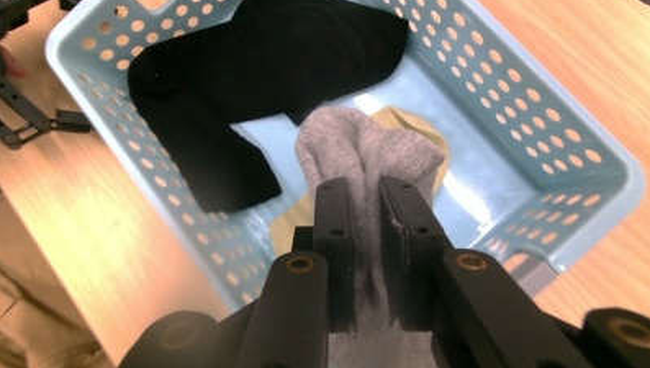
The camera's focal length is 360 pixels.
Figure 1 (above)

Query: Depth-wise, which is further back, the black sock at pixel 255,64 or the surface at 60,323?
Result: the surface at 60,323
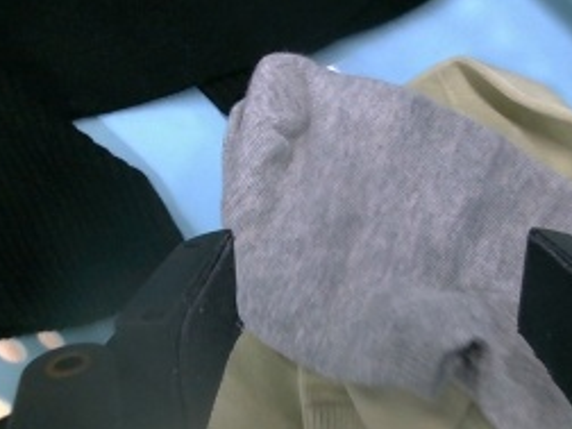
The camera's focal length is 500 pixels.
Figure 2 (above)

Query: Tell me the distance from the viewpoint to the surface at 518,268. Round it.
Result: about 14 cm
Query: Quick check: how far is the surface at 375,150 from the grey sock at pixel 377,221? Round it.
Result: about 2 cm
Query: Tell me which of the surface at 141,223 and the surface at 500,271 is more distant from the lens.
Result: the surface at 141,223
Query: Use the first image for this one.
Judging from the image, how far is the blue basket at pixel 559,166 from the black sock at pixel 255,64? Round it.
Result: about 23 cm
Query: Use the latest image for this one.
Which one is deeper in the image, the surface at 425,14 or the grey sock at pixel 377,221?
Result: the surface at 425,14
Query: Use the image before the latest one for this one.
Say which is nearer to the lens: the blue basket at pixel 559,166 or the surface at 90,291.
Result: the blue basket at pixel 559,166
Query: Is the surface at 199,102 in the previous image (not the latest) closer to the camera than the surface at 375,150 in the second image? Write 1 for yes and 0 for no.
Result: 0
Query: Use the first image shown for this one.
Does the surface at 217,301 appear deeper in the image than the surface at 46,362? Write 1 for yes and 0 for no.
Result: 0
